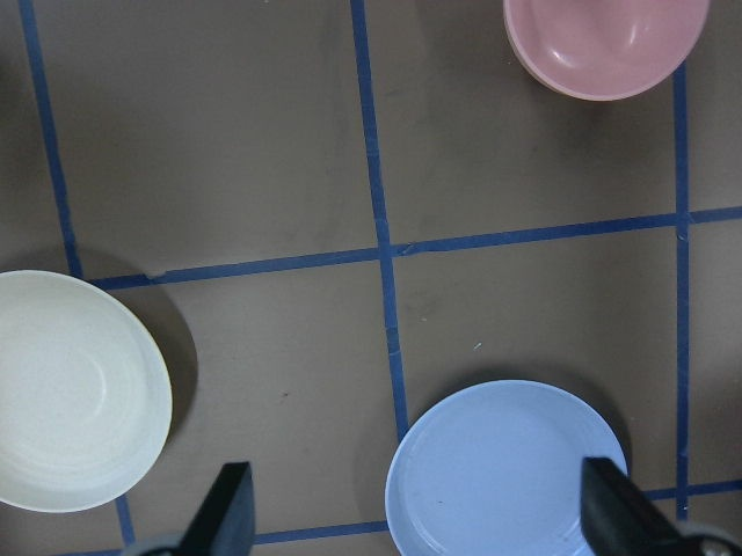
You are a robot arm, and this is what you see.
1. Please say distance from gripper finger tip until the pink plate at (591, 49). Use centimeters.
36.2cm
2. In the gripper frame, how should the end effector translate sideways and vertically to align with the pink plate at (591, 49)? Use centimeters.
15.0cm right and 20.6cm up
